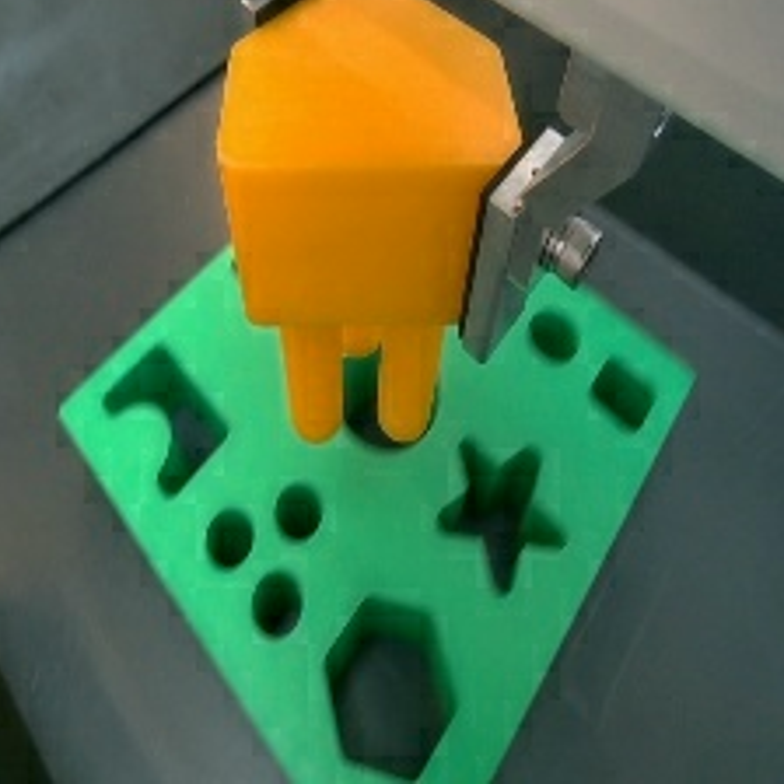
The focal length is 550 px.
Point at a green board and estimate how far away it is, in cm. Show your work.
Location: (470, 547)
Endpoints: (105, 363), (578, 605)
Apparent size = √((578 − 105)² + (605 − 363)²) = 531 px
Real size ≈ 24.1 cm
Depth = focal length × real size / apparent size = 550 × 24.1 / 531 = 25.0 cm
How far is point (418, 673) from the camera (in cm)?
25.9
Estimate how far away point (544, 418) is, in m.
0.263
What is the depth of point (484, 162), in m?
0.108
